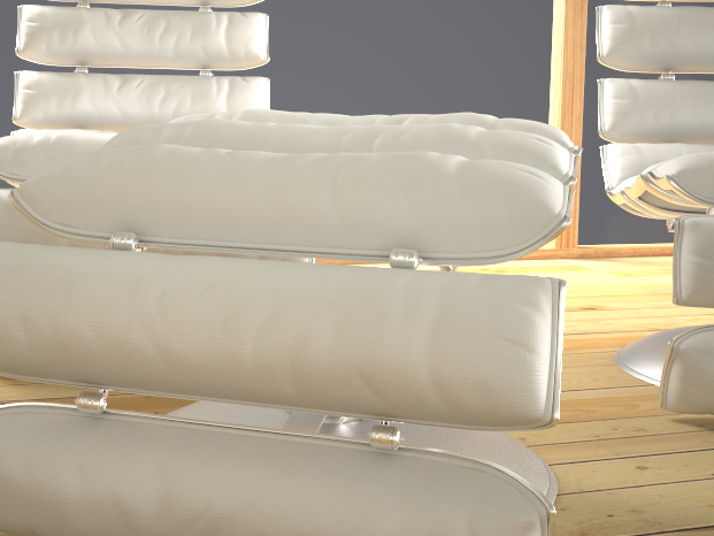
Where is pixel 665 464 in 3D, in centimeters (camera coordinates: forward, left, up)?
(135, -39, -25)

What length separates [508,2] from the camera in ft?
10.2

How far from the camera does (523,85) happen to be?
3.18 meters

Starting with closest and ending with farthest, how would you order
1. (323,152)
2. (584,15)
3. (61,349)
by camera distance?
(61,349) → (323,152) → (584,15)

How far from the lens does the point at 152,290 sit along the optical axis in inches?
35.1

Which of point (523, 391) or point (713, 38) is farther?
point (713, 38)

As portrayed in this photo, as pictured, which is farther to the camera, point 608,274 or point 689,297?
point 608,274

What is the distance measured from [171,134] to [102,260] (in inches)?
11.5

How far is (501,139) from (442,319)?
0.33 metres

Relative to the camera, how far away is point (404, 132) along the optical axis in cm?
112

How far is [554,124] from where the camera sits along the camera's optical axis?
3.24 m

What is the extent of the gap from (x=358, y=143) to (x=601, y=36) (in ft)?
3.69

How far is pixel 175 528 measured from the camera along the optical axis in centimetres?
90

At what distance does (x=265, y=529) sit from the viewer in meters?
0.88

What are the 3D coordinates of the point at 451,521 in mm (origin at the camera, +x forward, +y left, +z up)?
(848, -75, -203)

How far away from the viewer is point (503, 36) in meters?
3.13

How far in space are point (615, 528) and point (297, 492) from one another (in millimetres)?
419

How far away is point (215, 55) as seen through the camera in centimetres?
226

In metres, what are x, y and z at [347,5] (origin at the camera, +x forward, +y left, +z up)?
(2.92, 0.03, 0.76)

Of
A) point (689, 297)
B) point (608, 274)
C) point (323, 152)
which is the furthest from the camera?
point (608, 274)

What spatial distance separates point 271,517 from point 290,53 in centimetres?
217

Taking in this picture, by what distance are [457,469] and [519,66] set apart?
96.6 inches

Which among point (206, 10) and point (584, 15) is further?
point (584, 15)
